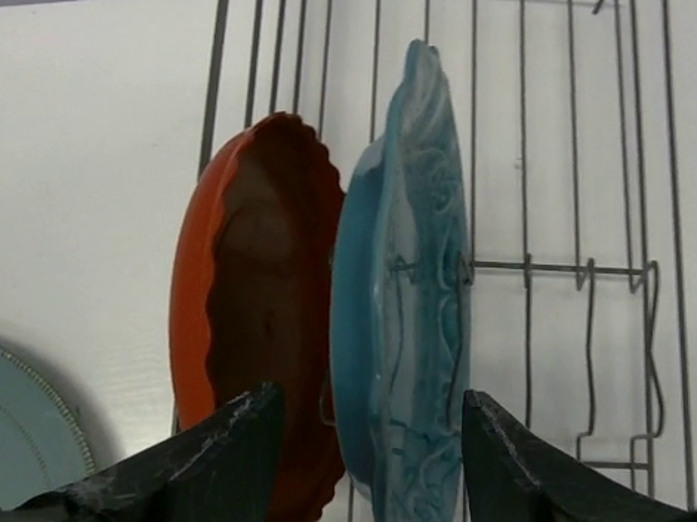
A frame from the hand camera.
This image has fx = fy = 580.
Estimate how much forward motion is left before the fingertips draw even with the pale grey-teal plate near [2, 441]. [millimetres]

69 mm

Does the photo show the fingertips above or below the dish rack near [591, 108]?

below

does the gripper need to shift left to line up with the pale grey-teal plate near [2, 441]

yes

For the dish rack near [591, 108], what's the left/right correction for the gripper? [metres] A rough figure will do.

right 0.13 m

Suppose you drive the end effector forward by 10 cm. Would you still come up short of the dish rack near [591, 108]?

yes

